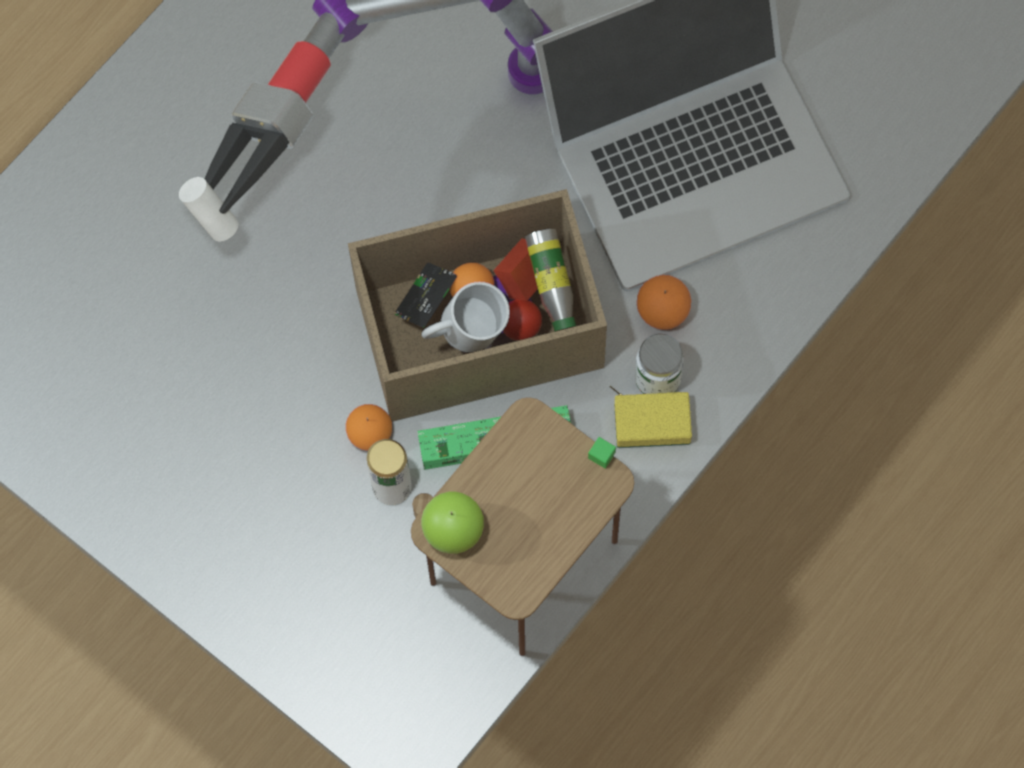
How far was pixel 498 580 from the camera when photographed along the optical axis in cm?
346.2

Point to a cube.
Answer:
[602,452]

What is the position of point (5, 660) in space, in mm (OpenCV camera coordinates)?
(-803, 438, 4457)

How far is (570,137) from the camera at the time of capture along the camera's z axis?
3913 millimetres

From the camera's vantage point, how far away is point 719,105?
3.94m

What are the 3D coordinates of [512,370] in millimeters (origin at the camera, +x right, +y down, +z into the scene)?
(1, -18, 3738)

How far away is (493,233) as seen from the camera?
378.7cm

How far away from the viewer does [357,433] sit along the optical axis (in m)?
3.75

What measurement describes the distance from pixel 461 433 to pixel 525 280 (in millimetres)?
222

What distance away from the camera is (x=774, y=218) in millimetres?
3885

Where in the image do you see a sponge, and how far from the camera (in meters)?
(652,420), 3.768 meters

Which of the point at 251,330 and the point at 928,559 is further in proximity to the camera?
the point at 928,559

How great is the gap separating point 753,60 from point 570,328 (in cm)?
53.7

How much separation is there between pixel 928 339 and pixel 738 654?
620 mm

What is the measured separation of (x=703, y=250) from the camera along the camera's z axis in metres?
3.87

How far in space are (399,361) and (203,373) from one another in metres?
0.27

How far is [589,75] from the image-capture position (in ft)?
12.60

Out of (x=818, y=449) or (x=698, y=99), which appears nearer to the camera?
(x=698, y=99)
